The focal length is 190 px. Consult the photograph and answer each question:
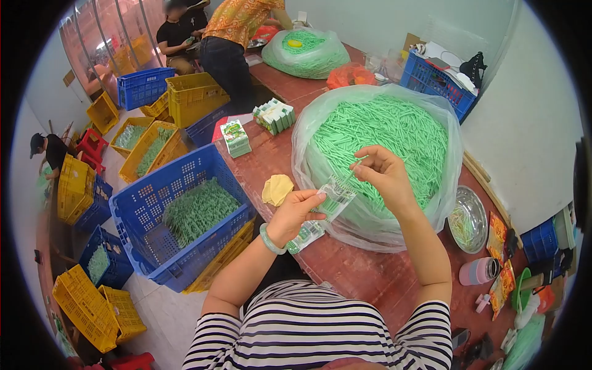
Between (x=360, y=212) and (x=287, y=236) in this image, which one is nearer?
(x=287, y=236)

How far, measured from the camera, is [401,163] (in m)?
0.278

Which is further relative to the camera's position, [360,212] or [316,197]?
[360,212]

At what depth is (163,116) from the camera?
4.334ft

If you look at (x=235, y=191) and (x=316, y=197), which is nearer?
(x=316, y=197)

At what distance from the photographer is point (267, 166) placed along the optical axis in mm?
589

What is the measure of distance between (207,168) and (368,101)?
2.621 ft

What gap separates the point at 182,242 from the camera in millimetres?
702

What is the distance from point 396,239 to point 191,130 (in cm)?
145.0

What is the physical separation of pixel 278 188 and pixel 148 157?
1458mm

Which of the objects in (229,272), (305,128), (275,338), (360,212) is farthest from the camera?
(305,128)

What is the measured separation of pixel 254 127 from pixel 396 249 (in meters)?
0.624

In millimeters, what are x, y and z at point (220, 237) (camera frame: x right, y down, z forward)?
(-293, 191, 631)

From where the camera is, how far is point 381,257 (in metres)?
0.465

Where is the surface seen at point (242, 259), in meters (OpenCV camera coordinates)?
(-0.110, 0.139, 0.328)

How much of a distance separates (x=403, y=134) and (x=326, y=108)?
25.0 centimetres

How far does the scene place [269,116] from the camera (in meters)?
0.605

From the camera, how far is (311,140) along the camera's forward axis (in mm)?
514

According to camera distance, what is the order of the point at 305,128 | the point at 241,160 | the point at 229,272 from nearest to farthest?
the point at 229,272 → the point at 305,128 → the point at 241,160

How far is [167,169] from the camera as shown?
65.8cm

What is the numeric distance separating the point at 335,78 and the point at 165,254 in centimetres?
115.3

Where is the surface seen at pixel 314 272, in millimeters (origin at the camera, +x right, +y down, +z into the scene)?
(36, 223, 450)

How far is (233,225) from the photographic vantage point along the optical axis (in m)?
0.664
